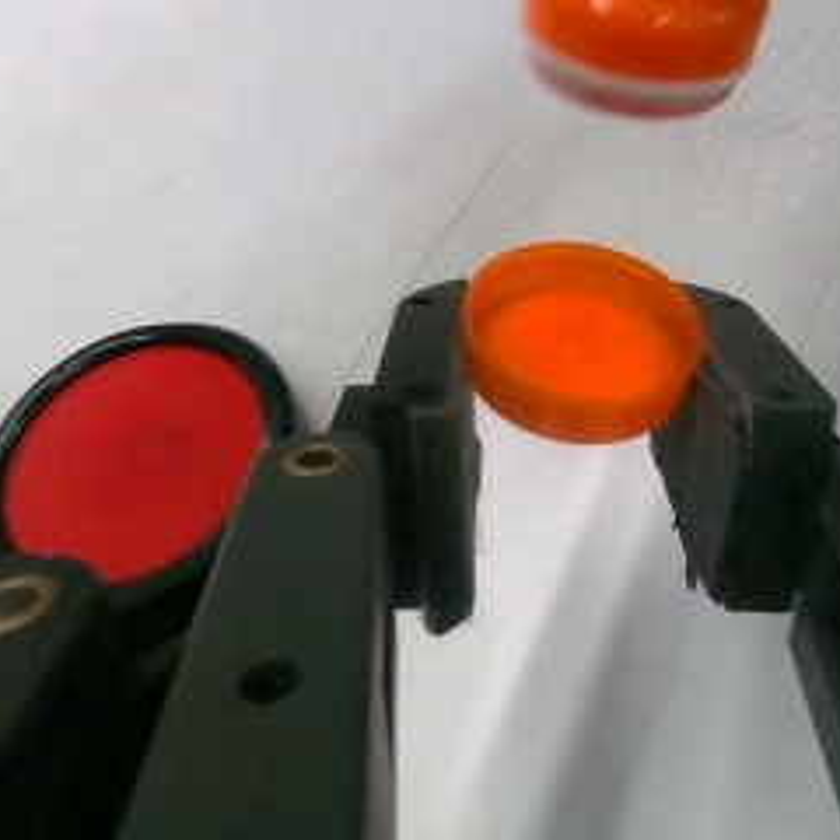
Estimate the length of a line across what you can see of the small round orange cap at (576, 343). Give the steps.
Actual size ≈ 2.8 cm
Endpoints: (467, 343), (705, 343)
Size in the image = 705 − 467 = 238 px
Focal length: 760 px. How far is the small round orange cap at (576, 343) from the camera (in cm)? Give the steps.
Depth = focal length × actual size ÷ size in the image = 760 × 2.8 ÷ 238 = 8.9 cm
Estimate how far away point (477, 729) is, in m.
0.136
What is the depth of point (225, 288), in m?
0.195
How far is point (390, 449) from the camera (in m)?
0.077
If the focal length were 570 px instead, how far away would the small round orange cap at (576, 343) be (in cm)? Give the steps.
Depth = focal length × actual size ÷ size in the image = 570 × 2.8 ÷ 238 = 6.7 cm
